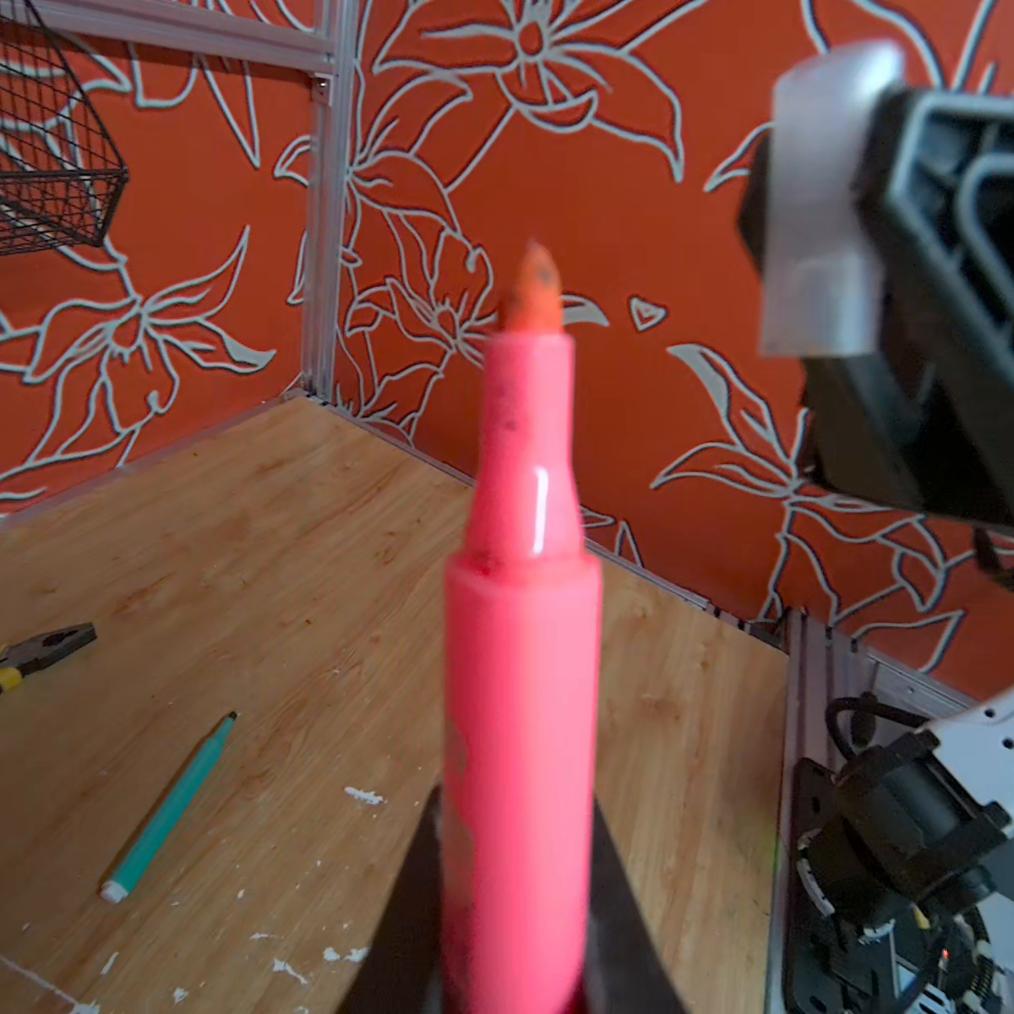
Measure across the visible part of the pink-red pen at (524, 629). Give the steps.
True size ≈ 1.5 cm
Opposite edges: (444, 628), (601, 631)
Size in pixels = √((601 − 444)² + (631 − 628)²) = 157 px
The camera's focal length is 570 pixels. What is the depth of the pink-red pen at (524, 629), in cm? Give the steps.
Depth = focal length × true size ÷ size in pixels = 570 × 1.5 ÷ 157 = 5.4 cm
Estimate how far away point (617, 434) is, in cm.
71.3
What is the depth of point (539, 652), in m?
0.053
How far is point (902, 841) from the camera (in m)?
0.352
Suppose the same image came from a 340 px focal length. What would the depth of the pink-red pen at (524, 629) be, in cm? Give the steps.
Depth = focal length × true size ÷ size in pixels = 340 × 1.5 ÷ 157 = 3.2 cm
